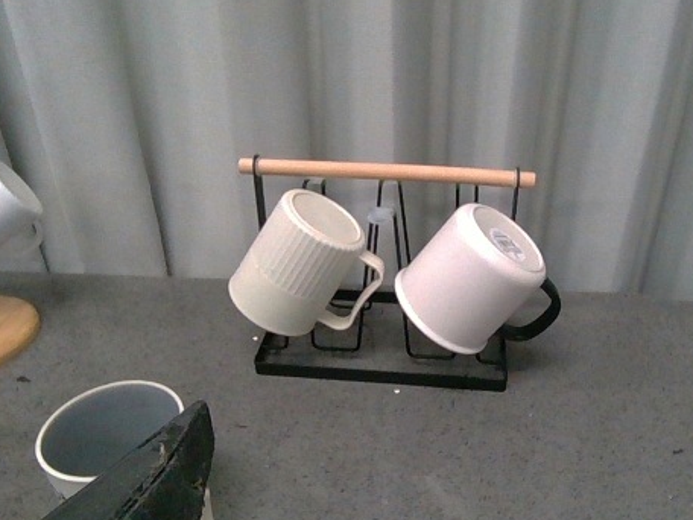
The Euclidean distance from the surface at (438, 405) to the surface at (439, 55) measures 34.7 cm.
The Euclidean distance from the surface at (148, 50) to the surface at (101, 88) measures 5.9 cm.
The Euclidean distance from the surface at (87, 245) to the surface at (14, 259) measures 10.6 cm.
The z-distance from the camera to the surface at (146, 417) is 40.6 cm.
From the viewpoint of this photo, the surface at (101, 88) is 61.3 cm away.
The depth of the surface at (14, 259) is 75.1 cm.
